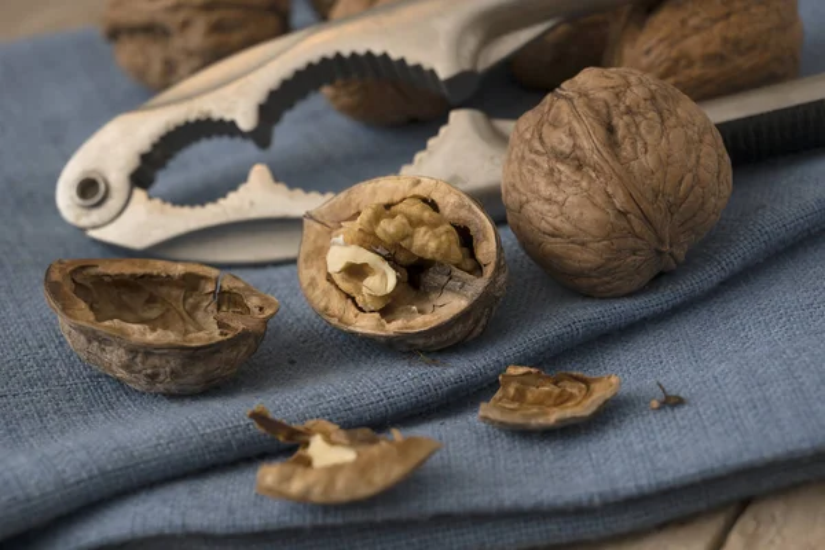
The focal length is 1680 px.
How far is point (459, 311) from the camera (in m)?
0.263
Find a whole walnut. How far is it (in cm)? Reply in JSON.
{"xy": [612, 180], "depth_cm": 26.5}
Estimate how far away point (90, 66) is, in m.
0.398
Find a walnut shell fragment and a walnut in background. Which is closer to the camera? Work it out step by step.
Walnut shell fragment: at (157, 319), depth ≈ 28.0 cm
Walnut in background: at (563, 52), depth ≈ 33.2 cm
Compare the depths: 28.0 < 33.2
Closer: walnut shell fragment
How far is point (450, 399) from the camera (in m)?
0.263
